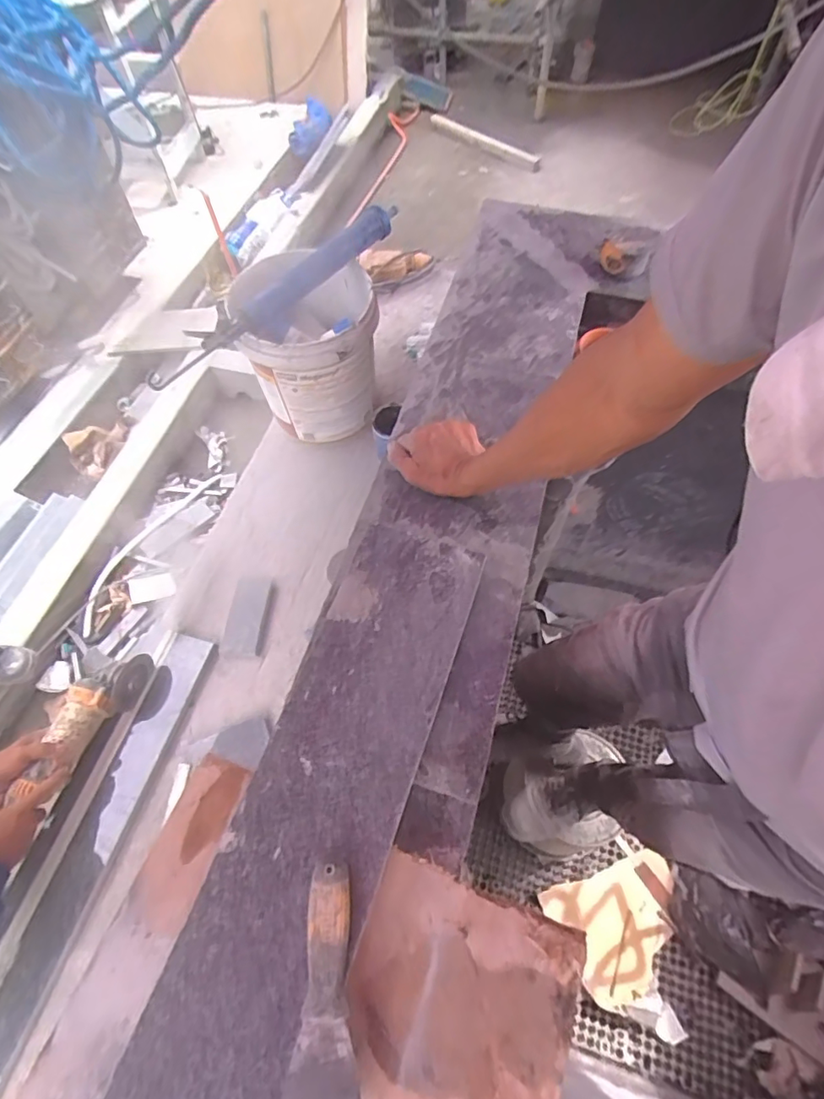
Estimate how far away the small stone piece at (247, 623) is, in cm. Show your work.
Edge pixels: (257, 578), (238, 658)
Physical size ~ 16.9 cm
Size in pixels = sqrt((257 - 238)**2 + (658 - 578)**2) = 82 px
Focal length ~ 520 px
Depth = focal length * physical size / size in pixels = 520 * 16.9 / 82 = 107.2 cm
